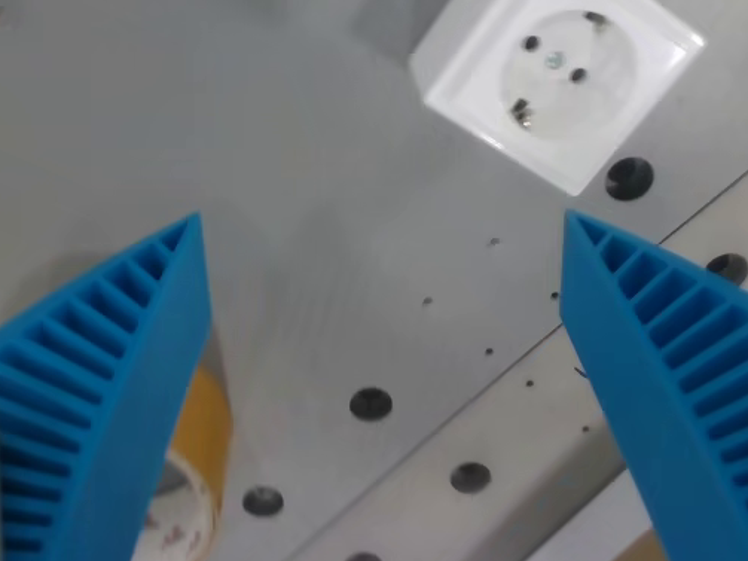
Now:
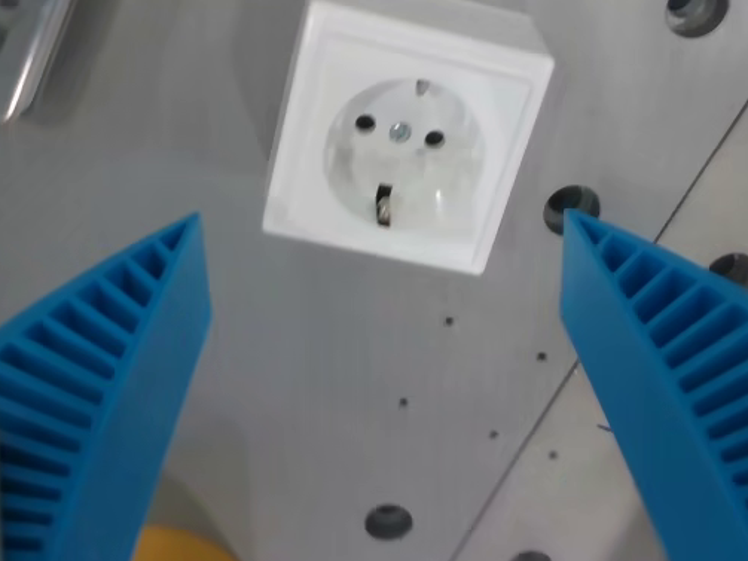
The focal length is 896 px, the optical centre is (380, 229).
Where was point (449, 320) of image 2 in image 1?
[494, 242]
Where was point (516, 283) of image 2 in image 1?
[561, 227]
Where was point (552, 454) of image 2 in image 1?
[529, 382]
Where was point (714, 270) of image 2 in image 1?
[711, 269]
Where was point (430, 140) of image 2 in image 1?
[574, 75]
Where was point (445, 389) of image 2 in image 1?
[467, 300]
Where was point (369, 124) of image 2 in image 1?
[533, 45]
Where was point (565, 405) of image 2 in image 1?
[556, 343]
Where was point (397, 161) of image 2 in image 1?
[542, 84]
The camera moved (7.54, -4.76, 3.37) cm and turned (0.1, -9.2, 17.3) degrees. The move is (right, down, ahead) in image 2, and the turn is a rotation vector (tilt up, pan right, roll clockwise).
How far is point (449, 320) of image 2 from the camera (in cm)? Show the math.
Match in image 1: (494, 242)
Lens distortion: small
Without the rotation = (494, 242) rotated by (-0.1, 9.2, -17.3) degrees = (641, 186)
Disparity in x = 641 - 449 = 192 px
Pixels from centre = 641 - 380 = 261 px
Depth = (focal length × move right - pixels from centre × move ahead) / disparity = (896 × 7.54 - 261 × 3.37) / 192 = (6755.84 - 879.57) / 192 = 5876.27 / 192 = 30.6 cm
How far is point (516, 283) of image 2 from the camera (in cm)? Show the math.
Match in image 1: (561, 227)
Lens distortion: small
Without the rotation = (561, 227) rotated by (-0.1, 9.2, -17.3) degrees = (706, 150)
Disparity in x = 706 - 516 = 190 px
Pixels from centre = 706 - 380 = 326 px
Depth = (focal length × move right - pixels from centre × move ahead) / disparity = (896 × 7.54 - 326 × 3.37) / 190 = (6755.84 - 1098.62) / 190 = 5657.22 / 190 = 29.8 cm
